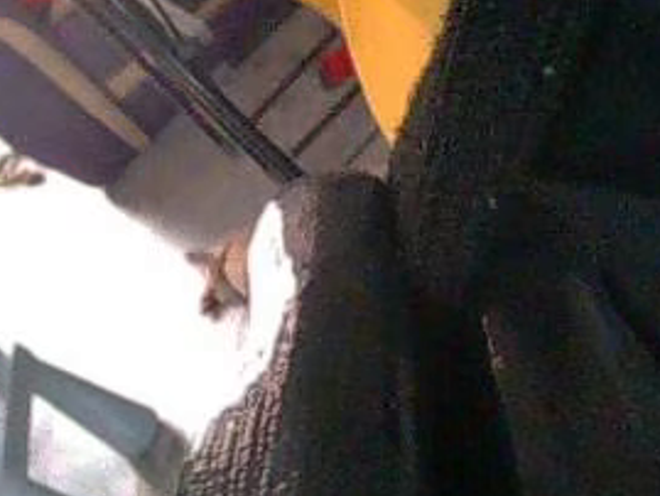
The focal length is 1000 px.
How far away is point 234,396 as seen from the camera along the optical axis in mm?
71

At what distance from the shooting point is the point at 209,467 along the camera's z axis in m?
0.07

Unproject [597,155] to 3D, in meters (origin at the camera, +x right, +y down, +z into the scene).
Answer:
(0.027, -0.009, 0.099)

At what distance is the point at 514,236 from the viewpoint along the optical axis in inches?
3.11

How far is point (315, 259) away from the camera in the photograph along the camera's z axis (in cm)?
7.6

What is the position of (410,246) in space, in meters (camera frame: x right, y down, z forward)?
(0.006, 0.000, 0.078)

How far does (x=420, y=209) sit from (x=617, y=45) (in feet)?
0.10

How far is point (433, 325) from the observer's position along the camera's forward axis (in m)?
0.08

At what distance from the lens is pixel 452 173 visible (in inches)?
3.02

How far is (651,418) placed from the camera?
66 mm

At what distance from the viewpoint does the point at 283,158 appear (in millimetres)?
1035

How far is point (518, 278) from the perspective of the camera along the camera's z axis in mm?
76

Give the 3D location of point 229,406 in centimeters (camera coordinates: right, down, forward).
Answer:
(-0.7, 1.1, 7.0)
